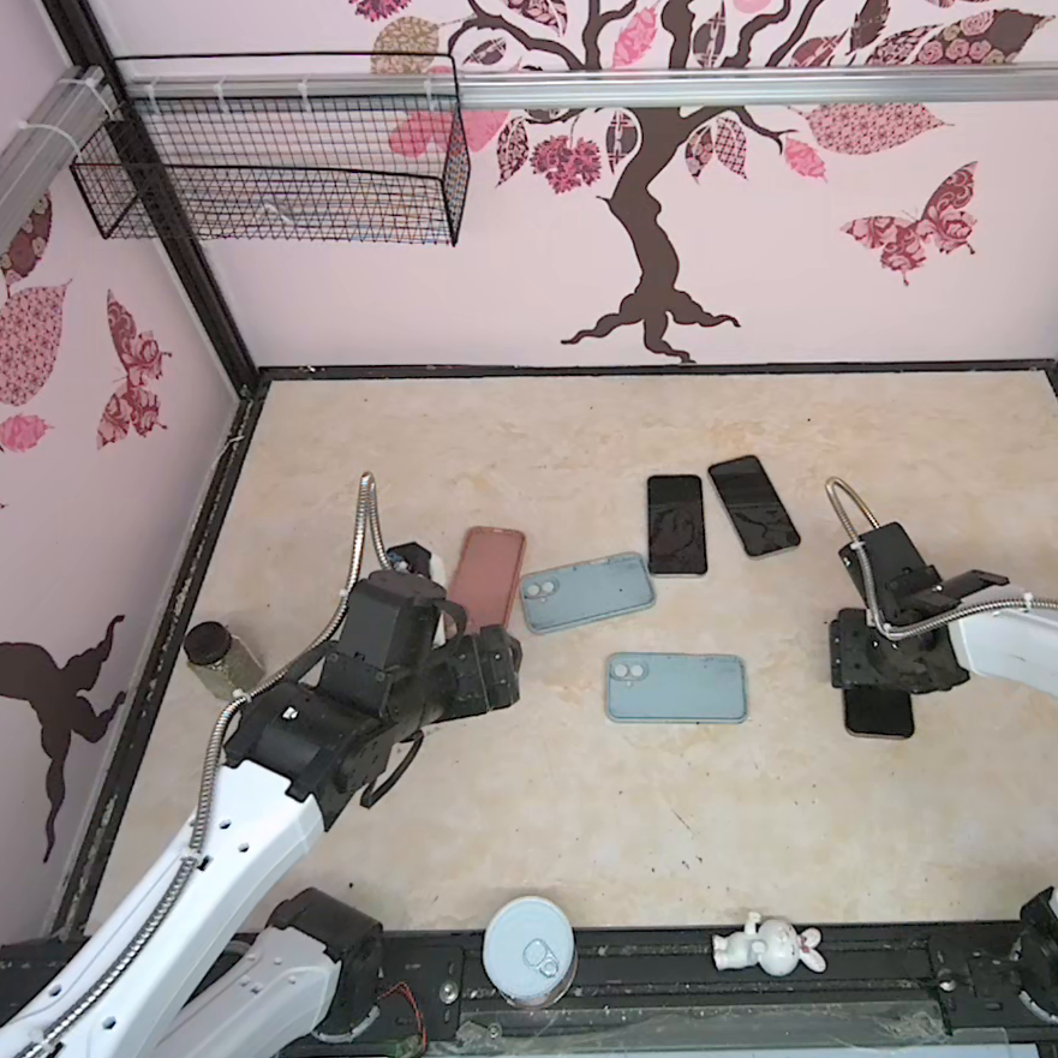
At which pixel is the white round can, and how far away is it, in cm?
(530, 955), 72.1 cm
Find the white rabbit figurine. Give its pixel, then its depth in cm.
(771, 945), 74.6 cm
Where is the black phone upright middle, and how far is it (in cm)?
(674, 503), 109.2 cm
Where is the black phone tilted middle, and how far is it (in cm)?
(749, 497), 108.3 cm
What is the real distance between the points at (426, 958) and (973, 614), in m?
0.555
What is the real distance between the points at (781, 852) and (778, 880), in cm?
2.6
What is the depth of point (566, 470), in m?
1.132
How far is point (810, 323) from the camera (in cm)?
124.6
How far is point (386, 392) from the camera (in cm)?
123.2
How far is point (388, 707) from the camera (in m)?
0.604
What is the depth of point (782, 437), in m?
1.162
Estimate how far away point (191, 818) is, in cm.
49.3
